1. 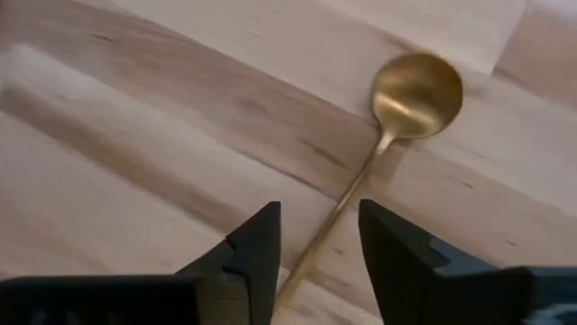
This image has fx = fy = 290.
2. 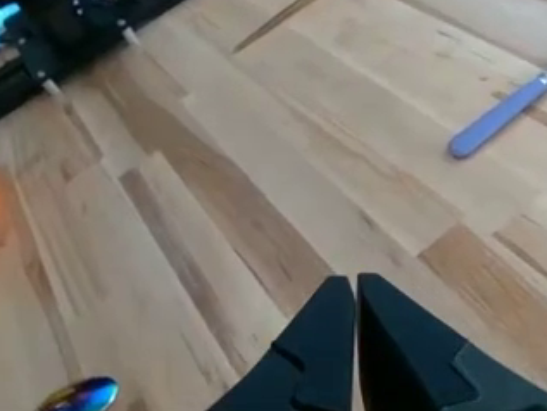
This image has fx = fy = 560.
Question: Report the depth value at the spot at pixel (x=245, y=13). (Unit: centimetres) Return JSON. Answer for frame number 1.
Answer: {"value_cm": 15.5}

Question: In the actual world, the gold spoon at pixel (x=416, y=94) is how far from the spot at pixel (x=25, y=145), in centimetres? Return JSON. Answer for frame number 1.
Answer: {"value_cm": 22.2}

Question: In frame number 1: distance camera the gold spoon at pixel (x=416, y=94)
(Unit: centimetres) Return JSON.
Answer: {"value_cm": 13.0}

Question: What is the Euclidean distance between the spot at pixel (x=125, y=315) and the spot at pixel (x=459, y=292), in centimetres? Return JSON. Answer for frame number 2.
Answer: {"value_cm": 23.1}

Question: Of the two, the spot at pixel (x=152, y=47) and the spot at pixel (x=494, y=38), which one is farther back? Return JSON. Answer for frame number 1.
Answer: {"value": "spot at pixel (x=152, y=47)"}

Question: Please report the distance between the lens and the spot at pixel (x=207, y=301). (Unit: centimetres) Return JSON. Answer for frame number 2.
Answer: {"value_cm": 38.9}

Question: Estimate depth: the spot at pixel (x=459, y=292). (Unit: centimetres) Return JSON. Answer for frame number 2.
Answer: {"value_cm": 32.8}

